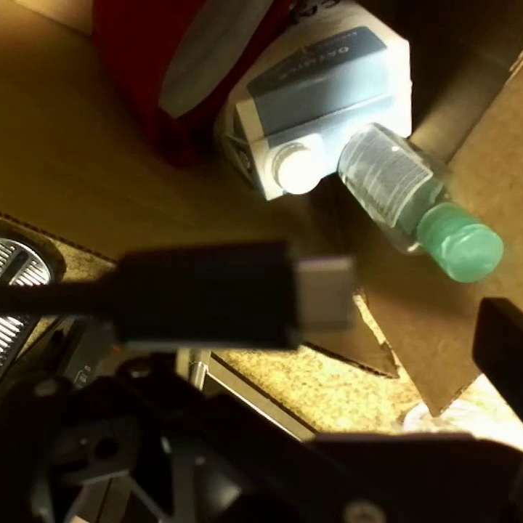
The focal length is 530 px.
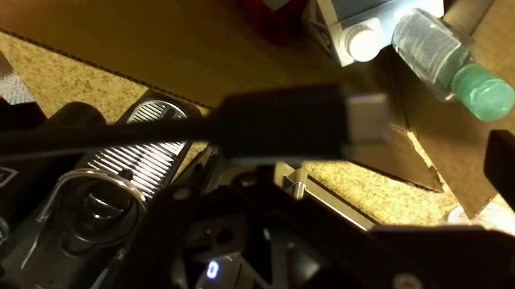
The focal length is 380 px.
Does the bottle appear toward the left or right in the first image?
right

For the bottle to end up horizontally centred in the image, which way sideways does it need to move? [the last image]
left

